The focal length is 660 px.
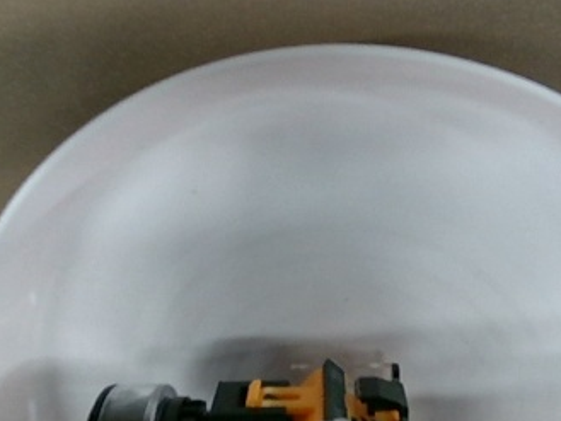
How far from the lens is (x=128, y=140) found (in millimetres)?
143

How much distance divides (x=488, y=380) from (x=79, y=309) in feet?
0.329

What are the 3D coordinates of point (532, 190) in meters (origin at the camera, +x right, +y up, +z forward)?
(0.054, 0.004, 0.138)

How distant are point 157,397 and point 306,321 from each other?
3.9 centimetres

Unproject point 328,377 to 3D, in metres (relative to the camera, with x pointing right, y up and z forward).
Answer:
(0.010, -0.036, 0.143)

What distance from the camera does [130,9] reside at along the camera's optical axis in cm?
14.5

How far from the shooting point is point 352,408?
0.465 ft

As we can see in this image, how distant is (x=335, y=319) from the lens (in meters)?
0.156

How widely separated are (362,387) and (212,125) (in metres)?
0.066

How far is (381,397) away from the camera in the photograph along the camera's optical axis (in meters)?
0.141

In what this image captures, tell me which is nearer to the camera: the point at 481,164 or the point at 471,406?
the point at 481,164

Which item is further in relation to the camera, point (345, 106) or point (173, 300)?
point (173, 300)

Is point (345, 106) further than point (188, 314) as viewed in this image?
No

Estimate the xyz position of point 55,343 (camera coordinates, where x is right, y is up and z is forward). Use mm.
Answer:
(-56, -33, 164)

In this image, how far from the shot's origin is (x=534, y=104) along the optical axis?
0.426 feet

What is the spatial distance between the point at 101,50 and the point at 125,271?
0.051 m

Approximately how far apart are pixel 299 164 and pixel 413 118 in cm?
2.6

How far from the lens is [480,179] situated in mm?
140

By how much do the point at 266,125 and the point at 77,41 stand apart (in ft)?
0.155

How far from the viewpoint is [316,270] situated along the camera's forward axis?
0.502 feet

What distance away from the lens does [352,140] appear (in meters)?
0.140
